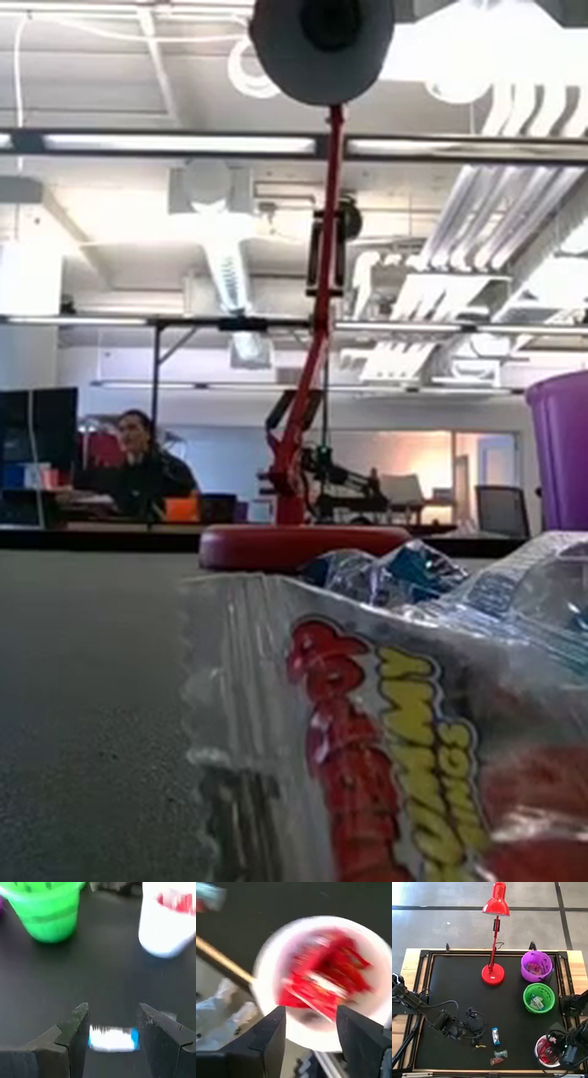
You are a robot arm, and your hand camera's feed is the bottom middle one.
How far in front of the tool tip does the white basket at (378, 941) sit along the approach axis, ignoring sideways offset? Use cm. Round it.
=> 8 cm.
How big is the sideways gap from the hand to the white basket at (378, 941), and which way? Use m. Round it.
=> 0.06 m to the right.
